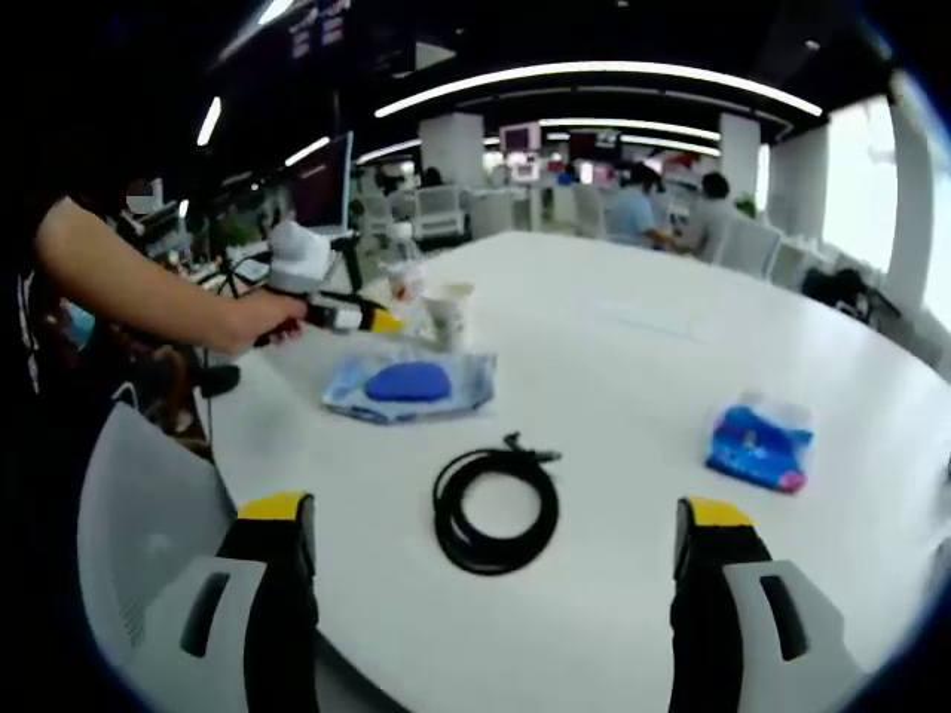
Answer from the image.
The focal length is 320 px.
Sanity check: how long is the paper cup at (x=448, y=323) really?

About 10.3cm.

So how far is the paper cup at (x=448, y=323) from the small blue packet at (x=745, y=437)?

Around 39.7cm.

Find the true width of the paper cup at (x=448, y=323).

Roughly 5.3cm.

Estimate the camera's range to the paper cup at (x=448, y=323).

Looks like 42.6cm.

